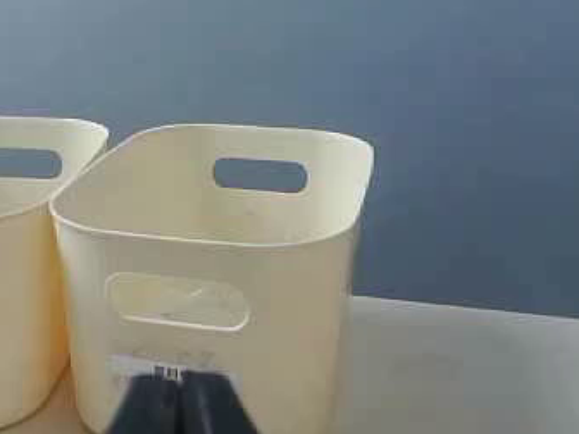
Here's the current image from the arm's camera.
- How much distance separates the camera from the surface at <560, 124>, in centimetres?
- approx. 93 centimetres
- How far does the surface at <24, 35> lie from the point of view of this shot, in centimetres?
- approx. 97 centimetres
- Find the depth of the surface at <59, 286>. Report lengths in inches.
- approx. 20 inches
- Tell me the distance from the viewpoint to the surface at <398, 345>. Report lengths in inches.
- approx. 25 inches
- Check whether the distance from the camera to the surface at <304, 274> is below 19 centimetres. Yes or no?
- no
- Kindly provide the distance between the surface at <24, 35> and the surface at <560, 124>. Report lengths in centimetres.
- approx. 60 centimetres
